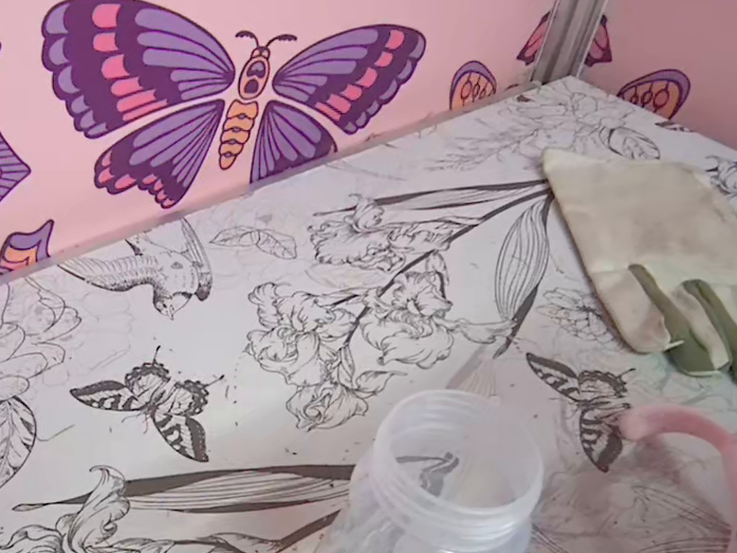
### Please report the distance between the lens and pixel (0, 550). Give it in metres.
About 0.32 meters from the camera.

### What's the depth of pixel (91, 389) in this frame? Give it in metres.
I'd say 0.41 meters.

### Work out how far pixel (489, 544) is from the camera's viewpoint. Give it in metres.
Estimated at 0.23 meters.

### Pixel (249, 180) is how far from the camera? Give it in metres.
Around 0.66 meters.

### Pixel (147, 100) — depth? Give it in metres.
Maybe 0.54 meters.

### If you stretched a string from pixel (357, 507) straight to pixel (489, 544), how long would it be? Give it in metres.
approx 0.05 meters

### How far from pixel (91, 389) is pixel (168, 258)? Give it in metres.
Around 0.14 meters, point to point.

